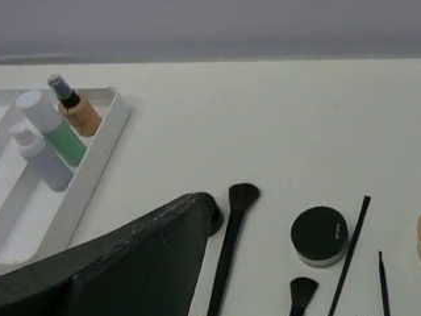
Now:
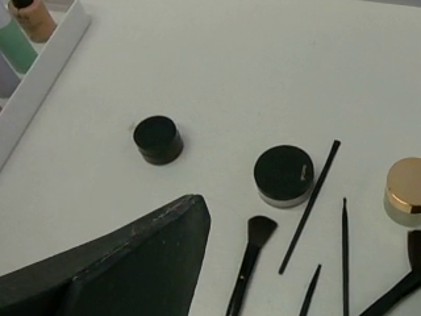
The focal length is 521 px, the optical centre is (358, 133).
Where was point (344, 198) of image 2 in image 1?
[379, 251]
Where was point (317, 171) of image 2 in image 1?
[351, 228]
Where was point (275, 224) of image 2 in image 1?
[316, 284]
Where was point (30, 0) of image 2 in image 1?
[77, 100]
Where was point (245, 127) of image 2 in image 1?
[279, 193]
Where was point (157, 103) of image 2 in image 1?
[196, 181]
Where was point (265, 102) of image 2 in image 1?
[295, 167]
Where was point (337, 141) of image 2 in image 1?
[367, 197]
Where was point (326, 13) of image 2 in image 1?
[345, 76]
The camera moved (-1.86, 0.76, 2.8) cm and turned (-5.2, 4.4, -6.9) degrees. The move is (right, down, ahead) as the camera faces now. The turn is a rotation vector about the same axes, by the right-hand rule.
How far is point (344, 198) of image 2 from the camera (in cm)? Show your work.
Match in image 1: (379, 251)
Lens distortion: small
Corrected for the turn = (379, 251) rotated by (5.2, -4.4, 6.9) degrees = (328, 202)
Parallax in x = 328 − 344 = -16 px
Pixels from centre = 328 − 358 = -30 px
Depth = (focal length × move right − pixels from centre × move ahead) ÷ parallax = (521 × (-1.86) − (-30) × 2.8) ÷ (-16) = (-969.06 − (-84)) ÷ (-16) = -885.06 ÷ (-16) = 55.3 cm
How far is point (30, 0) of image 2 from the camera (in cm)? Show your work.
Match in image 1: (77, 100)
Lens distortion: too large to triangulate
Estimated depth ≈ 60.7 cm
